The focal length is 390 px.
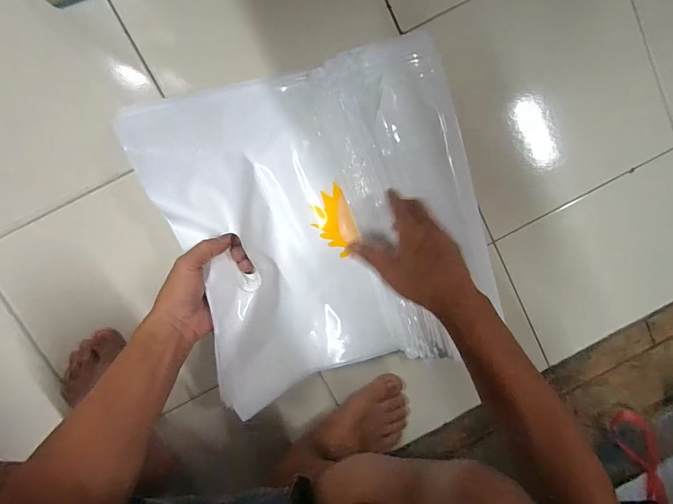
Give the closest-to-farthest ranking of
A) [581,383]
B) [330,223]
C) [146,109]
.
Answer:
[146,109] → [330,223] → [581,383]

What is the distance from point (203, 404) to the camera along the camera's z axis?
0.542m

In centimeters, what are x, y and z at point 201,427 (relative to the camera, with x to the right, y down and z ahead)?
(-18.0, 23.6, 53.3)

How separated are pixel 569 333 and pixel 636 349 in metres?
0.096

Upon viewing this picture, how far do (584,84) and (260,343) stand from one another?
0.585m

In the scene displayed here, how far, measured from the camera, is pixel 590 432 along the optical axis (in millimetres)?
557

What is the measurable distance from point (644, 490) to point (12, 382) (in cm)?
91.2

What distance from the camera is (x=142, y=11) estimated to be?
19.28 inches

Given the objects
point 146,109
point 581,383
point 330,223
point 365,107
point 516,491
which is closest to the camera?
point 516,491

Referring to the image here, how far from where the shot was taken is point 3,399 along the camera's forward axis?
520mm

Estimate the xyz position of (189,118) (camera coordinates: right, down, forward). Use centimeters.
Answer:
(-15.9, -14.5, 43.2)

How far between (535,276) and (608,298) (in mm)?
113

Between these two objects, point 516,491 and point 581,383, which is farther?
point 581,383

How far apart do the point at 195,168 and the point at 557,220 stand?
51.0cm

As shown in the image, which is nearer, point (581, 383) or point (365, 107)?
point (365, 107)

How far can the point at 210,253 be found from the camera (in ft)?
1.403

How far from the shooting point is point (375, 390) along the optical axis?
1.760 ft

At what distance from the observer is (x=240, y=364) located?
0.438m

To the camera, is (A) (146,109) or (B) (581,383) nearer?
(A) (146,109)

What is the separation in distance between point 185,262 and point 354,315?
22.4 centimetres

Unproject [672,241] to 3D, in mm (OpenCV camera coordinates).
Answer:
(490, -16, 553)

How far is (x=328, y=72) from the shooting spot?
0.451m

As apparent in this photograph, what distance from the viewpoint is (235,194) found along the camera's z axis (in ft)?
1.489
